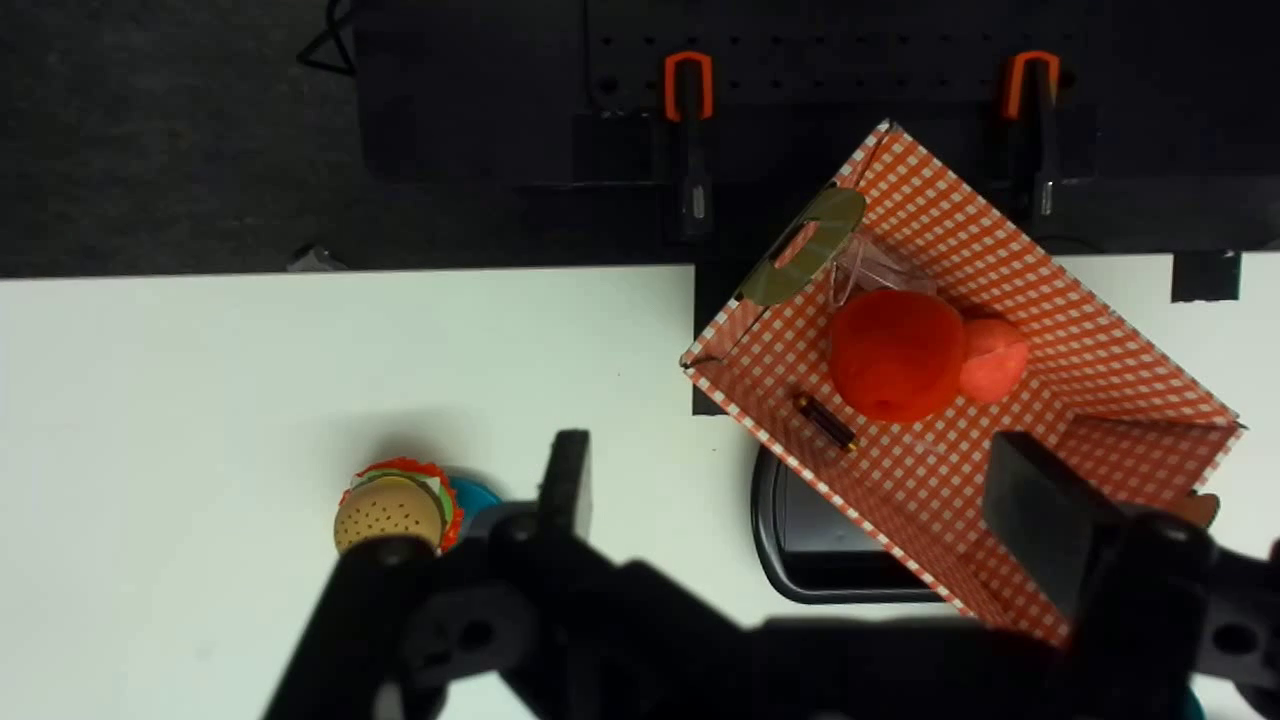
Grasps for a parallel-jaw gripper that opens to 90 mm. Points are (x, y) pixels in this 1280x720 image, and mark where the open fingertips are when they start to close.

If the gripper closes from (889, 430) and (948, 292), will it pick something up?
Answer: Yes

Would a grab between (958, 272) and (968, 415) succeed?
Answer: No

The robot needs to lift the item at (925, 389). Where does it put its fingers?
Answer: [[889, 428], [903, 282]]

